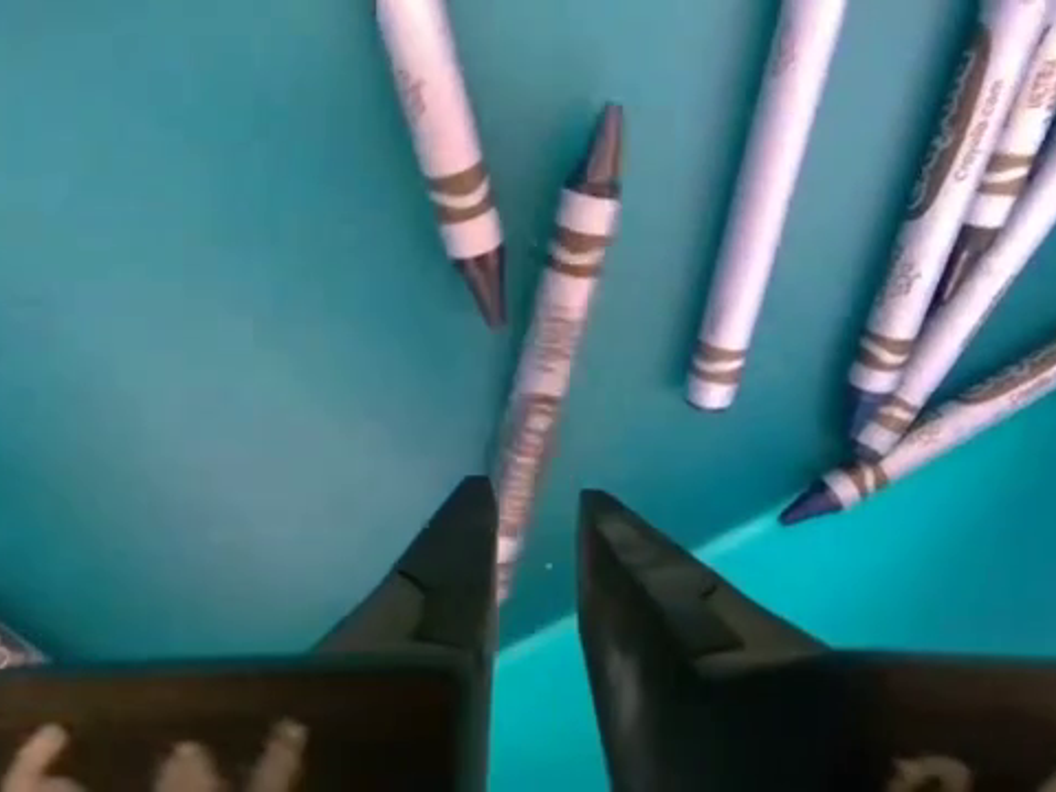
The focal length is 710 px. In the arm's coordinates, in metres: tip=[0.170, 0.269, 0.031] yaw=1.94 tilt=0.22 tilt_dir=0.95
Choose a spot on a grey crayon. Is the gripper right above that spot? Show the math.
Grey crayon: at (548, 355)
Where the gripper would land: (522, 463)
Gap right in the image ≈ 0.003 m
Gap up in the image ≈ 0.021 m
Image right, in the arm's axes = (cos(yaw), sin(yaw)) = (cos(1.94), sin(1.94)) = (-0.361, 0.933)
Image up, in the arm's axes = (-sin(yaw), cos(yaw)) = (-0.933, -0.361)
Move = gap right × image right + gap up × image up = 0.003 × (-0.361, 0.933) + 0.021 × (-0.933, -0.361) = (-0.021, -0.005) m
New position = tip + move = (0.170, 0.269) + (-0.021, -0.005) = (0.149, 0.264) m
Length of the move = √((-0.021)² + (-0.005)²) = 0.022 m
Lined up (within 0.02 m)? 0.022 ≥ 0.02, so no
